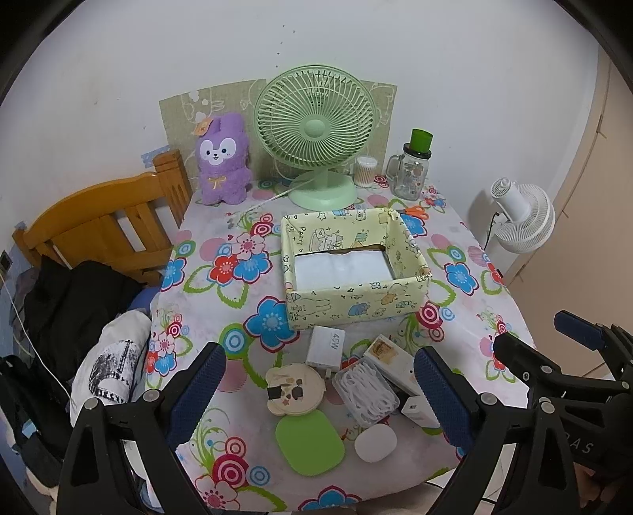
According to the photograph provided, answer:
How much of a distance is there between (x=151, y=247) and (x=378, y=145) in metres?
0.778

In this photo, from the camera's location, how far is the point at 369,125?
0.367m

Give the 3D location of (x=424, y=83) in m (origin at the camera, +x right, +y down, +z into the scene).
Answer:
(0.279, -0.511, 0.447)

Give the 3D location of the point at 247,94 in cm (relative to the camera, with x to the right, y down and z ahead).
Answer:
(-16.8, -42.4, 42.9)

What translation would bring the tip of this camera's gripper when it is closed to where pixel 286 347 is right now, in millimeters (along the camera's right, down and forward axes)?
(-47, 68, 209)

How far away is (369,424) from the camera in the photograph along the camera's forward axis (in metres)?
0.265

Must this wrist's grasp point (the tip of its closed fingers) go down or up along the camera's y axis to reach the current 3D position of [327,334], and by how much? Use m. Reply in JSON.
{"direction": "down", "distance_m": 0.044}

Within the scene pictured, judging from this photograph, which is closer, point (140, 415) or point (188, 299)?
point (140, 415)

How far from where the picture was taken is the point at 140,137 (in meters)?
0.424

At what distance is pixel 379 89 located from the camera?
0.464m

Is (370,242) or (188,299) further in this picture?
(370,242)

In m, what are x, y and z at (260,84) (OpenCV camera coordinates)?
(-0.135, -0.439, 0.418)

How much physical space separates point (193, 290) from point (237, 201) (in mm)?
257

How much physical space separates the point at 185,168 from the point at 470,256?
2.447ft

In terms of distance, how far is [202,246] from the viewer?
46.1 cm

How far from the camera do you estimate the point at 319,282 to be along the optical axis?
405 mm

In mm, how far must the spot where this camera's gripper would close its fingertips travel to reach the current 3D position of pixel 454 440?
87

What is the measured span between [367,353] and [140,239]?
29.98 inches

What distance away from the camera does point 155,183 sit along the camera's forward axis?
50.0 cm

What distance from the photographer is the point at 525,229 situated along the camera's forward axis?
0.599 metres

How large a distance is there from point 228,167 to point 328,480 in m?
0.601

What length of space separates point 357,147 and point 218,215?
34.4 cm

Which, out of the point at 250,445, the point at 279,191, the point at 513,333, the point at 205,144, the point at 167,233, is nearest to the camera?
the point at 250,445

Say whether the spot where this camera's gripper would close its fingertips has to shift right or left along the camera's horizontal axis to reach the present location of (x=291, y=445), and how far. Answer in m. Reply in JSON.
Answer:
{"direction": "left", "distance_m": 0.034}

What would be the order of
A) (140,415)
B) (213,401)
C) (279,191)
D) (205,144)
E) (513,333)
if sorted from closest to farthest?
(140,415) < (213,401) < (513,333) < (205,144) < (279,191)

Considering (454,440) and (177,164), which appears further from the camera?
(177,164)

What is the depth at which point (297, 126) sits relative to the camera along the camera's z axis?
345 millimetres
